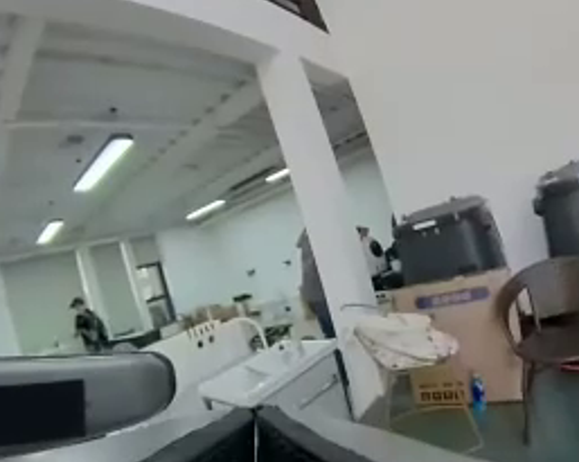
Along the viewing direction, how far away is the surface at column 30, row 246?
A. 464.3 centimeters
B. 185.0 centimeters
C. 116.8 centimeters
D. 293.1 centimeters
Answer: A
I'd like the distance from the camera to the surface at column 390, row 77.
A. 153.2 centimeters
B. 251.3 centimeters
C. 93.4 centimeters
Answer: B
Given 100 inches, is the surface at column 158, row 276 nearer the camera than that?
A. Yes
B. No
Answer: B
